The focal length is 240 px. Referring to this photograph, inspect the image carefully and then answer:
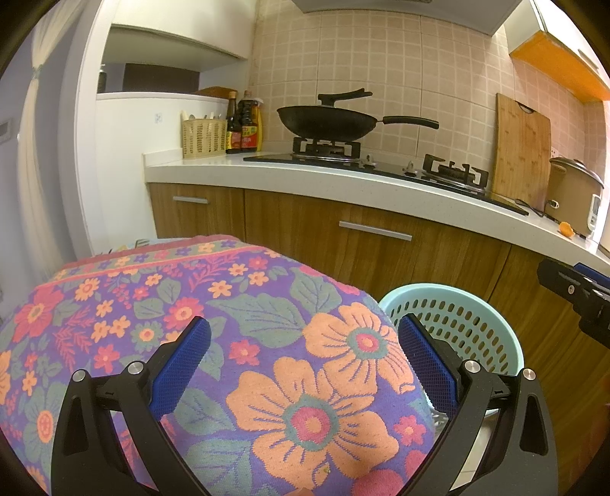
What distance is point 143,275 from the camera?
277mm

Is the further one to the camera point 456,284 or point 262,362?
point 456,284

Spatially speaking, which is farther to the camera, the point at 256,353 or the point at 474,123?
the point at 474,123

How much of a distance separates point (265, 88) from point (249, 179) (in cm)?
77.1

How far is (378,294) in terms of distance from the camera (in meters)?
0.50

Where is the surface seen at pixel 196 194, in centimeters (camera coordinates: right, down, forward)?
(-28.8, -15.3, 56.5)

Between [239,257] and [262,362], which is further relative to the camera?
[239,257]

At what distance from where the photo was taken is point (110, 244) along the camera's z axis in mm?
531

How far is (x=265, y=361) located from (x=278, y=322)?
4.9 centimetres

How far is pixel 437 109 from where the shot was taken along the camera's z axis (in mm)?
715

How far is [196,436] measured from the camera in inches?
4.46

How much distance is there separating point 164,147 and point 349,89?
0.77 metres

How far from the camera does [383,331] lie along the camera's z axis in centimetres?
22.2

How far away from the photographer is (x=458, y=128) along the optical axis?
711mm

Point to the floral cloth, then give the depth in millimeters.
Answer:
(228, 305), 244 millimeters

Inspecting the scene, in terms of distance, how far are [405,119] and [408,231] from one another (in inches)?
15.17

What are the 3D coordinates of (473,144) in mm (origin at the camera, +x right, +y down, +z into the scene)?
(697, -445, 710)

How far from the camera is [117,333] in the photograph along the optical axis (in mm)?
181
